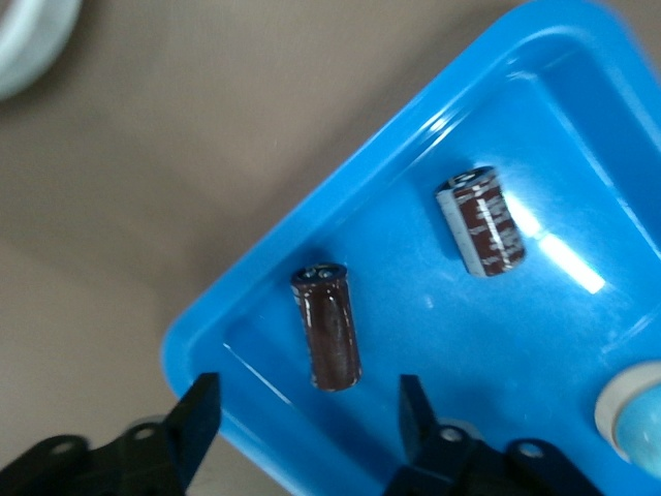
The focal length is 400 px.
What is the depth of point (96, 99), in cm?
19.6
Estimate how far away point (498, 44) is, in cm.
15.9
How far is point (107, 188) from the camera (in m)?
0.209
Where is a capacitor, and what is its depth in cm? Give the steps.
Position in the image: (326, 327)
Endpoints: (317, 265), (336, 390)
Size in pixels = sqrt((336 - 317)**2 + (390 - 265)**2) = 126 px
Physical size ~ 6.6 cm
Distance = focal length * physical size / size in pixels = 400 * 6.6 / 126 = 21.0 cm
